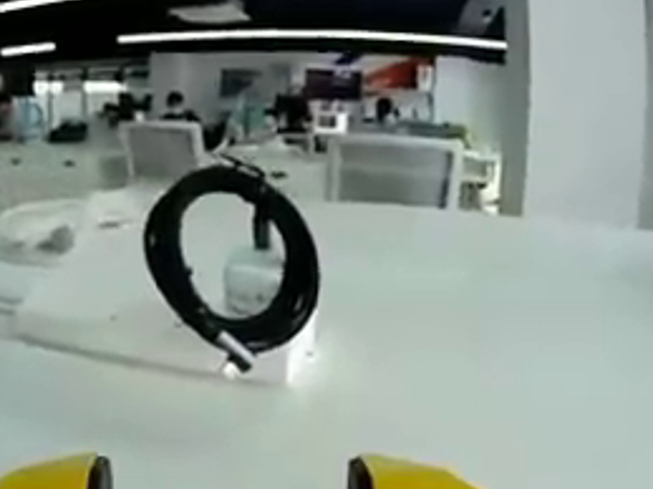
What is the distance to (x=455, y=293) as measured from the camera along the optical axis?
614 mm

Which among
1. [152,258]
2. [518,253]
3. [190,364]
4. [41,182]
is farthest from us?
[41,182]

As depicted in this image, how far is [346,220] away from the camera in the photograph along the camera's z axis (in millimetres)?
955

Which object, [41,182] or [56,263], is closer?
[56,263]

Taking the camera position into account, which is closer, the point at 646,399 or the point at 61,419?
the point at 61,419

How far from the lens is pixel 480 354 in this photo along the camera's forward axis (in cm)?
43.7

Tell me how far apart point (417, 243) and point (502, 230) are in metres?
0.236

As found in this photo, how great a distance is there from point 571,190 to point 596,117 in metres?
0.476

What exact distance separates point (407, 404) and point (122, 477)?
18.5 cm

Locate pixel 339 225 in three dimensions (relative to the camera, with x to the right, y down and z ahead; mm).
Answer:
(22, -32, 915)

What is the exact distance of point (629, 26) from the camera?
277.1 centimetres

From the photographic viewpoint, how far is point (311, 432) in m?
0.287

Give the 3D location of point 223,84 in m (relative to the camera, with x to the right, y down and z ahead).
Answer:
(-0.981, -1.568, 4.989)

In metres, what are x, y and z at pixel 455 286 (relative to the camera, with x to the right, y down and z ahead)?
(0.160, 0.051, 0.648)

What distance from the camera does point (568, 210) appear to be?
2.999 m

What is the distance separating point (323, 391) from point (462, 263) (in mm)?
453

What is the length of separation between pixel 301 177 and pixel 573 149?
5.572ft

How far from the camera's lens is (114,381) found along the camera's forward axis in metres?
0.317

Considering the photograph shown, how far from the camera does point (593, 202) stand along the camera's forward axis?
2.969 meters

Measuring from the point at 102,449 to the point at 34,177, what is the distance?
2953mm

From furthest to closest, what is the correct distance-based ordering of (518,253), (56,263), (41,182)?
(41,182), (518,253), (56,263)

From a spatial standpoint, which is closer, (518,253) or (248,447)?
(248,447)

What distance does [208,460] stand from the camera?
246 mm
